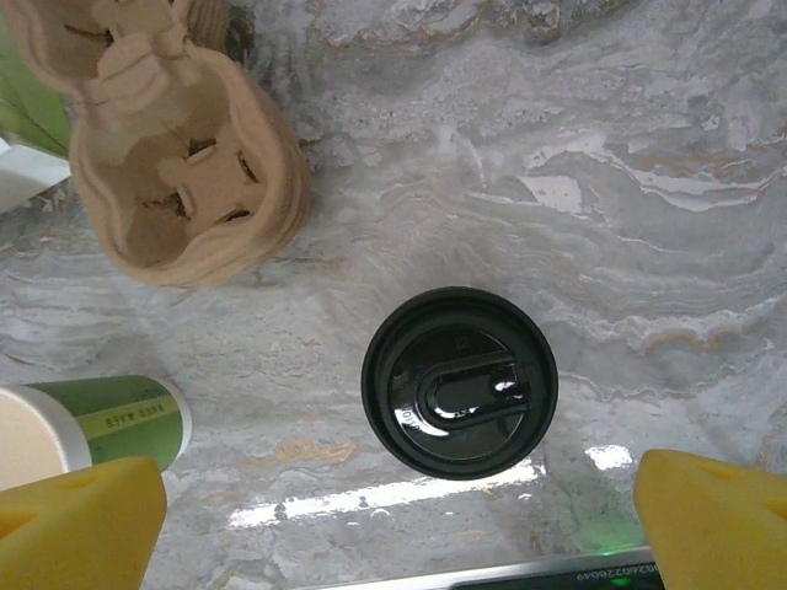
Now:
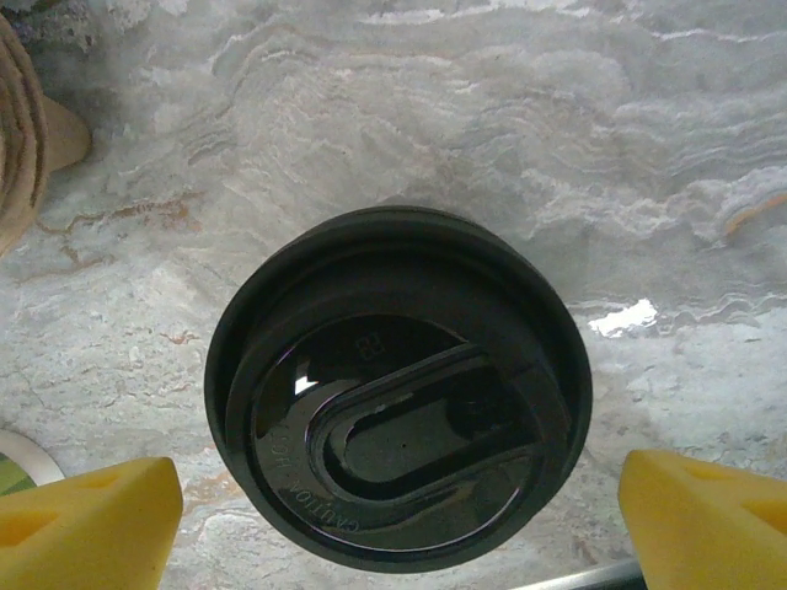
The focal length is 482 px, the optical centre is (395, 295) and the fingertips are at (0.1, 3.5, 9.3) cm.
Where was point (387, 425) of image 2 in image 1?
[460, 382]
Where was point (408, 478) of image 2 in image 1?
[463, 412]
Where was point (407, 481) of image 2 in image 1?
[462, 413]
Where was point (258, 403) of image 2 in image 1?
[401, 359]
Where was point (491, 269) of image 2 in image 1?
[521, 324]
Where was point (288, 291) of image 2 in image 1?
[427, 313]
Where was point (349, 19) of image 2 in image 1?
[463, 191]
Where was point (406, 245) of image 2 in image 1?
[486, 304]
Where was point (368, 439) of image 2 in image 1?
[448, 387]
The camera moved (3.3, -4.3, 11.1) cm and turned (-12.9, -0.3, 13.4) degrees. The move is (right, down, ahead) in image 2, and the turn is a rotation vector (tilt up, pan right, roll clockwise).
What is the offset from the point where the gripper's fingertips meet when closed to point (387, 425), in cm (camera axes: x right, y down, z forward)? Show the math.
Match in image 1: (460, 382)
Lens distortion: small
Without the rotation = (460, 382) rotated by (12.9, 0.3, -13.4) degrees = (467, 256)
Parallax in y = 256 − 425 = -169 px
Pixels from centre = 256 − 295 = -39 px
Depth = (focal length × move down − pixels from centre × move ahead) / parallax = (482 × (-4.3) − (-39) × 11.1) / (-169) = (-2072.6 − (-432.9)) / (-169) = -1639.7 / (-169) = 9.7 cm
Right of the camera = (x − centre x) × depth / focal length = (387 − 395) × 9.7 / 482 = -0.2 cm
Down from the camera = (y − centre y) × depth / focal length = (425 − 295) × 9.7 / 482 = 2.6 cm
From the fingertips = (right, down, depth) − fingertips = (-0.2, 2.6, 9.7) − (0.1, 3.5, 9.3) = (-0.3, -0.9, 0.4) cm
Would closing now pinch that exact spot? maybe
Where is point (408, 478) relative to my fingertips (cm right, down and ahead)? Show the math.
Match in image 1: (463, 412)
Lens distortion: small
Without the rotation = (463, 412) rotated by (12.9, 0.3, -13.4) degrees = (476, 284)
Parallax in y = 284 − 478 = -194 px
Pixels from centre = 284 − 295 = -11 px
Depth = (focal length × move down − pixels from centre × move ahead) / parallax = (482 × (-4.3) − (-11) × 11.1) / (-194) = (-2072.6 − (-122.1)) / (-194) = -1950.5 / (-194) = 10.1 cm
Right of the camera = (x − centre x) × depth / focal length = (408 − 395) × 10.1 / 482 = 0.3 cm
Down from the camera = (y − centre y) × depth / focal length = (478 − 295) × 10.1 / 482 = 3.8 cm
From the fingertips = (right, down, depth) − fingertips = (0.3, 3.8, 10.1) − (0.1, 3.5, 9.3) = (0.2, 0.3, 0.8) cm
Would closing now pinch that exact spot? maybe
